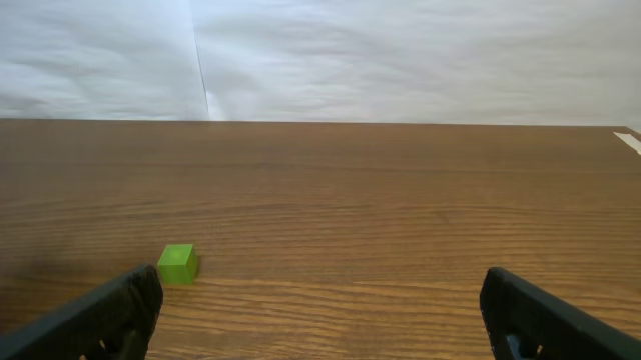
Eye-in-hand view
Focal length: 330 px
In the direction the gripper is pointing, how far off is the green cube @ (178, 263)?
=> 12.8 centimetres
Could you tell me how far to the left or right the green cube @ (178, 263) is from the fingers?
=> left 13.7 centimetres
